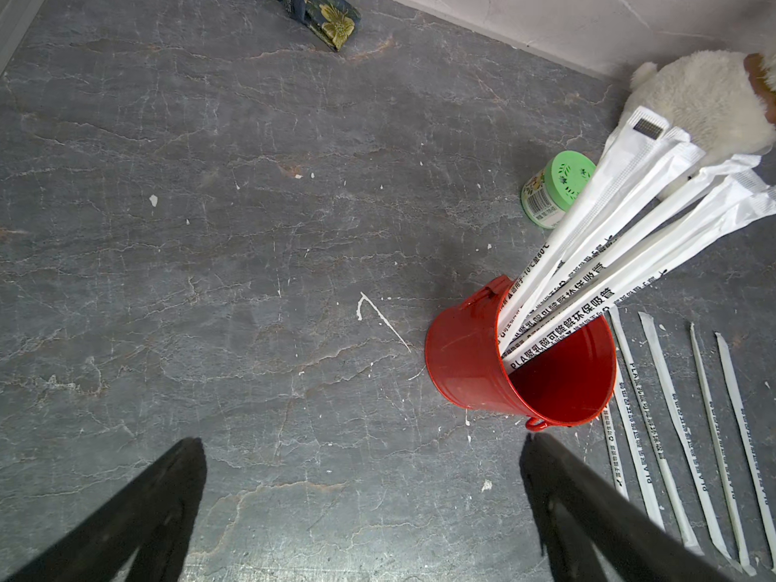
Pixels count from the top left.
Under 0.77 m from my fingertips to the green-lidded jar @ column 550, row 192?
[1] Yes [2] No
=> [1] Yes
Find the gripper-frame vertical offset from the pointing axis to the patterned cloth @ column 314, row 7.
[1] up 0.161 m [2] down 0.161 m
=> [1] up 0.161 m
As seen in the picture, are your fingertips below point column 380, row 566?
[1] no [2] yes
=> [1] no
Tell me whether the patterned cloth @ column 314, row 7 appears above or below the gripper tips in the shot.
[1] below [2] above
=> [2] above
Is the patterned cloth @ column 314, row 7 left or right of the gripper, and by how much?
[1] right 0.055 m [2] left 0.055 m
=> [2] left 0.055 m
